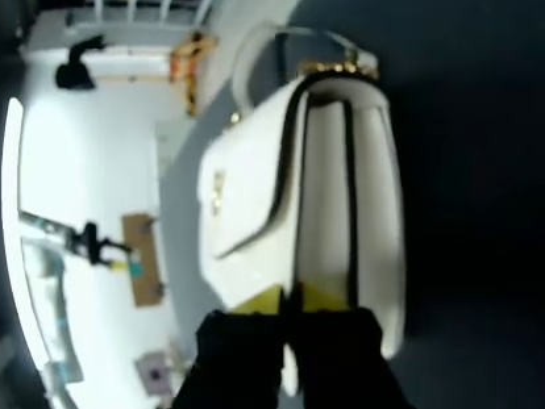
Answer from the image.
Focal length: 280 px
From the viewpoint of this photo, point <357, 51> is 140 millimeters away.
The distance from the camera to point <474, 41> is 82 millimeters.
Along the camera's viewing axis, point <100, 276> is 2562 millimeters out.
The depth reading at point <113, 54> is 2572 millimeters.
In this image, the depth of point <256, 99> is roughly 266 millimeters.
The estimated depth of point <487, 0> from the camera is 69 millimeters.
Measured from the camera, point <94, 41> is 2360 millimeters away.
